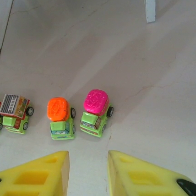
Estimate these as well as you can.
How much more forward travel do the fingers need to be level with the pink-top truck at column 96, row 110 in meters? 0.104 m.
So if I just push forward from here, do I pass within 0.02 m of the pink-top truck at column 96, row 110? nope
